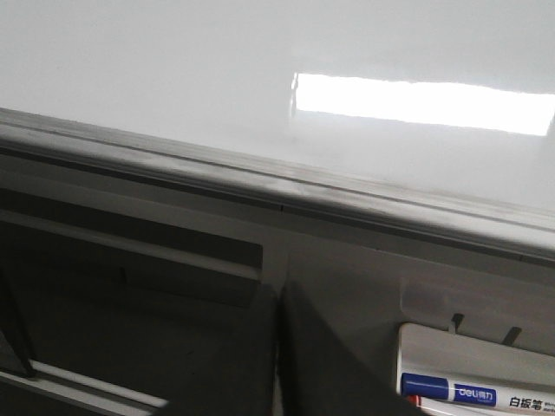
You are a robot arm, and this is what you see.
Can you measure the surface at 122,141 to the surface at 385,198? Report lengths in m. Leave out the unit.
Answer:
0.152
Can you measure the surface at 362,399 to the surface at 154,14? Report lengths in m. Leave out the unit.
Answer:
0.264
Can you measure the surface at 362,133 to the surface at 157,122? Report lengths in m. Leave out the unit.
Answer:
0.119
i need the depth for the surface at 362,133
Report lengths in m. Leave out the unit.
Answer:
0.234
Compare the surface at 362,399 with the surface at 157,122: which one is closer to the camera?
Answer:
surface at 362,399
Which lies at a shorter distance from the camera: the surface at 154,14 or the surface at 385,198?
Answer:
surface at 385,198
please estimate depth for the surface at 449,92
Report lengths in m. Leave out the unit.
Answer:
0.233
